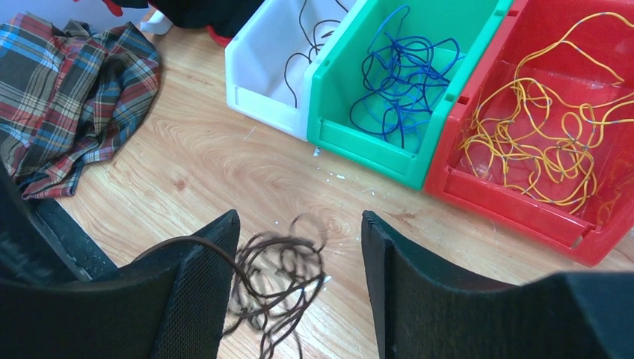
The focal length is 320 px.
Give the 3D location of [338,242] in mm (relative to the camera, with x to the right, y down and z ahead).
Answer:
(22, 60, 296)

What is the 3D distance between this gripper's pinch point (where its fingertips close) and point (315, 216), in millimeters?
167

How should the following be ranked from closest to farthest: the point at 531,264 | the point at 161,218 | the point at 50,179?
the point at 531,264 < the point at 161,218 < the point at 50,179

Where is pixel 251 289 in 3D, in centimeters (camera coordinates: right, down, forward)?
(-5.8, 10.4, 29.9)

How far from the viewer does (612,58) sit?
0.840ft

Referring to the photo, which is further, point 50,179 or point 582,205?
point 50,179

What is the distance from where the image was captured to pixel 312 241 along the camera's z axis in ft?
0.999

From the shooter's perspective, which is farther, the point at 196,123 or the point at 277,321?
the point at 196,123

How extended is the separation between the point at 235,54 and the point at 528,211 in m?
0.306

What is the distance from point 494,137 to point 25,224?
31.2 cm

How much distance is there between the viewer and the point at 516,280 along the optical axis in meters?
0.240

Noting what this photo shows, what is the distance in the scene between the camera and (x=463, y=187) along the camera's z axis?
0.788 ft

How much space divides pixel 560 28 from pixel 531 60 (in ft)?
0.126

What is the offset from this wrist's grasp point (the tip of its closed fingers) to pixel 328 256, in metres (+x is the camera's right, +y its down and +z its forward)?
(0.019, 0.052, 0.144)

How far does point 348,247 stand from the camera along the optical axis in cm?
29.1

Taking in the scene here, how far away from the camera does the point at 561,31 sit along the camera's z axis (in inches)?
10.21

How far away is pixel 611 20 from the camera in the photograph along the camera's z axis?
236 millimetres

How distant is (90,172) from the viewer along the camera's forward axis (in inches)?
17.81

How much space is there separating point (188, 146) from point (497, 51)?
13.77 inches

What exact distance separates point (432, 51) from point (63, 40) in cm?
47.1

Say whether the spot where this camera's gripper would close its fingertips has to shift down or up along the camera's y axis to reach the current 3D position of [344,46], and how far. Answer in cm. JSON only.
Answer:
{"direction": "up", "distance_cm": 13.7}

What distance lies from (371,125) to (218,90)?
227 millimetres

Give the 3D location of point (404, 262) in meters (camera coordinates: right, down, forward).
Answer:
(0.024, 0.023, 0.085)

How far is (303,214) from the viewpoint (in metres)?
0.320

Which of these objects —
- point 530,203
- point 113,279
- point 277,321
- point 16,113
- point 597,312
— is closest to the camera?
point 597,312

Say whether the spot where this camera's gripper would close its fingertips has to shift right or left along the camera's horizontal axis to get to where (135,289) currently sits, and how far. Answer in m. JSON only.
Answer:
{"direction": "left", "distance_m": 0.028}
